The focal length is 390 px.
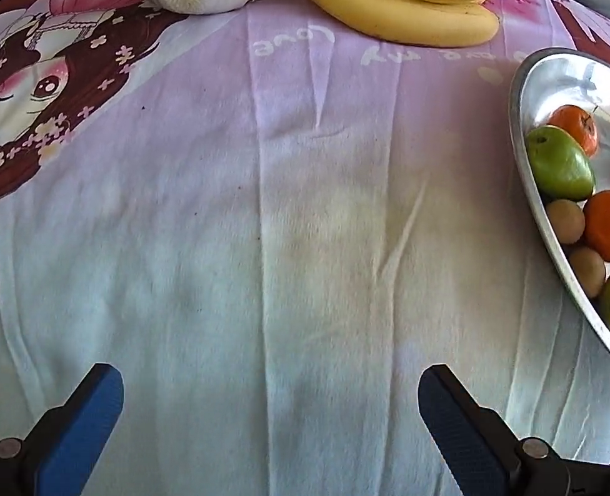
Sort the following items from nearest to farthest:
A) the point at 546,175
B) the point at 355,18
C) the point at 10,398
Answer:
the point at 10,398
the point at 546,175
the point at 355,18

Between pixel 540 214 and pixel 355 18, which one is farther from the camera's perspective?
pixel 355 18

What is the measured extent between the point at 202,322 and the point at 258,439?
5.2 centimetres

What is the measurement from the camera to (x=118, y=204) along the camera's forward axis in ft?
0.549

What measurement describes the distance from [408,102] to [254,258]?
0.125 metres

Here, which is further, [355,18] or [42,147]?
[355,18]

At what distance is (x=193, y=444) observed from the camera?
13.1 centimetres

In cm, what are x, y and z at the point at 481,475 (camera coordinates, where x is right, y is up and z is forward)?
(4.2, -5.1, 7.0)

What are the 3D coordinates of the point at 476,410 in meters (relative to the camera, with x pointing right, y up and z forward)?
(0.045, -0.041, 0.085)

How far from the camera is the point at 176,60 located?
204mm

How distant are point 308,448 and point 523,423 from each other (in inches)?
3.86

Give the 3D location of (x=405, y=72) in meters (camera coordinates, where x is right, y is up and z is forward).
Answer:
(0.063, 0.107, 0.213)

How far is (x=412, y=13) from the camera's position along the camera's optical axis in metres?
0.210

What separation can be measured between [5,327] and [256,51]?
0.205m

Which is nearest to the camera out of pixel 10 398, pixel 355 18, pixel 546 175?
pixel 10 398

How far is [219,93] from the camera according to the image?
0.637ft

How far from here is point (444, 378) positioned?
3.94 inches

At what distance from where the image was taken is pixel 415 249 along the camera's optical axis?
0.554 feet

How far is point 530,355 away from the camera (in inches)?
5.99

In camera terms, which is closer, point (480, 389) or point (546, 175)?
point (480, 389)

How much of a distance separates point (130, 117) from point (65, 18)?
0.150 meters

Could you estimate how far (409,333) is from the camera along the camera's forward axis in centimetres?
15.3

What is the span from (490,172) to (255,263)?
0.134m
